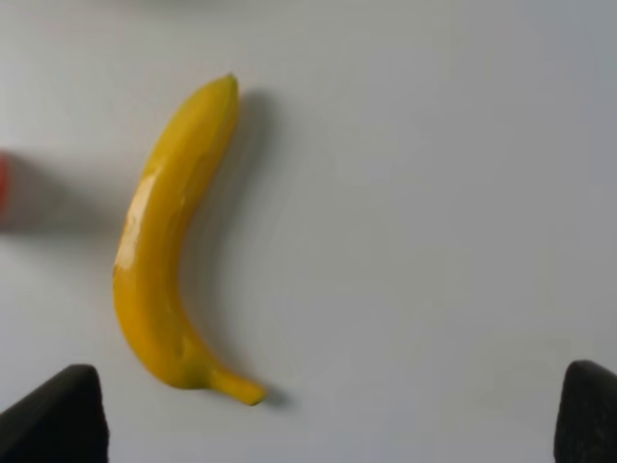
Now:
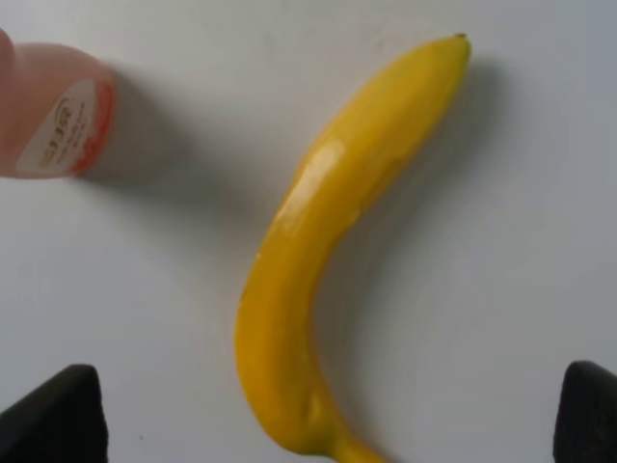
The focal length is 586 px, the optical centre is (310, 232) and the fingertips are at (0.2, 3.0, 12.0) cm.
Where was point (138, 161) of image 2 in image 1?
[32, 213]
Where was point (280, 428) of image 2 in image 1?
[162, 368]
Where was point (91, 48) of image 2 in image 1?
out of view
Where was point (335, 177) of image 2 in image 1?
[162, 177]
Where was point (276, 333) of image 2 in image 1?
[142, 291]
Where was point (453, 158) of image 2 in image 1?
[253, 159]
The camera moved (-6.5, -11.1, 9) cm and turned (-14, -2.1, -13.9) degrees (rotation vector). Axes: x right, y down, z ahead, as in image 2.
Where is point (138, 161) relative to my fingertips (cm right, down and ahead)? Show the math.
In image 1: (32, 213)
Lens distortion: small
With the camera's turn undone = (32, 213) rotated by (14, 2.1, 13.9) degrees = (75, 1)
Disparity in y = 1 - 161 = -160 px
Pixels from centre = 1 - 232 = -231 px
Depth = (focal length * move down - pixels from centre * move ahead) / disparity = (586 * (-11.1) - (-231) * 9) / (-160) = (-6504.6 - (-2079)) / (-160) = -4425.6 / (-160) = 27.7 cm
Right of the camera = (x - centre x) * depth / focal length = (138 - 310) * 27.7 / 586 = -8.1 cm
Down from the camera = (y - centre y) * depth / focal length = (161 - 232) * 27.7 / 586 = -3.4 cm
From the fingertips = (right, down, depth) - fingertips = (-8.1, -3.4, 27.7) - (0.2, 3.0, 12.0) = (-8.3, -6.4, 15.7) cm
Between the fingers? no
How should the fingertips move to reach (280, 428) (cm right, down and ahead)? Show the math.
In image 1: (162, 368)
Lens distortion: small
With the camera's turn undone = (162, 368) rotated by (14, 2.1, 13.9) degrees = (177, 188)
Disparity in y = 188 - 428 = -240 px
Pixels from centre = 188 - 232 = -44 px
Depth = (focal length * move down - pixels from centre * move ahead) / disparity = (586 * (-11.1) - (-44) * 9) / (-240) = (-6504.6 - (-396)) / (-240) = -6108.6 / (-240) = 25.5 cm
Right of the camera = (x - centre x) * depth / focal length = (280 - 310) * 25.5 / 586 = -1.3 cm
Down from the camera = (y - centre y) * depth / focal length = (428 - 232) * 25.5 / 586 = 8.5 cm
From the fingertips = (right, down, depth) - fingertips = (-1.3, 8.5, 25.5) - (0.2, 3.0, 12.0) = (-1.5, 5.5, 13.5) cm
Between the fingers? no
